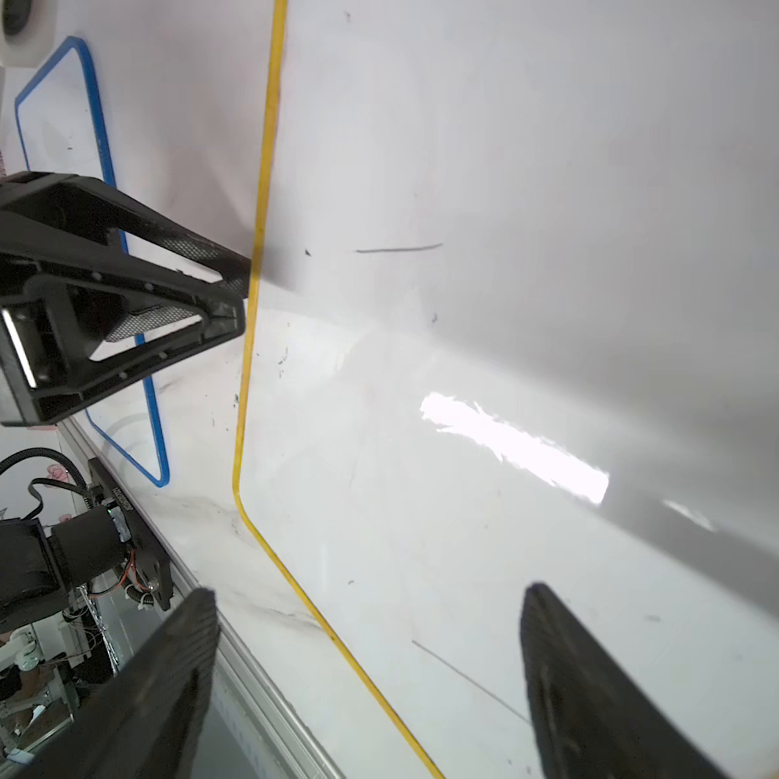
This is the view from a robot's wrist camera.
<question>Relative to where the hand is now, is the blue-framed whiteboard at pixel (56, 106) left or right? Use a full sentence.</question>
<answer>Relative to my fingers, the blue-framed whiteboard is on my left.</answer>
<question>If we only count the gripper's forward direction, how far is the blue-framed whiteboard from the fingertips? Use a full sentence.</question>
<answer>In the pointing direction, the distance still to close between the jaws and the blue-framed whiteboard is 29.4 cm.</answer>
